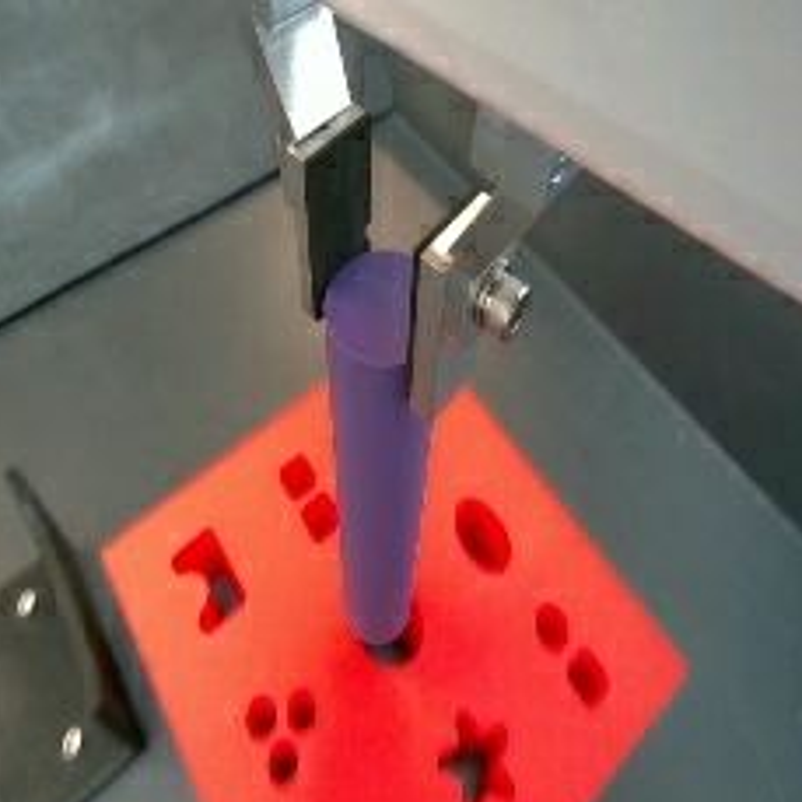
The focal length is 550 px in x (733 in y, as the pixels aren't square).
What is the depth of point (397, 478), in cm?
17.5
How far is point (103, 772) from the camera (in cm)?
29.8
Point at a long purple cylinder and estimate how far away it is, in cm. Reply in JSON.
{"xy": [379, 446], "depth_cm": 16.3}
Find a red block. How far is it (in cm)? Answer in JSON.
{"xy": [527, 667], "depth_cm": 28.5}
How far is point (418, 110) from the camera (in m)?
0.540
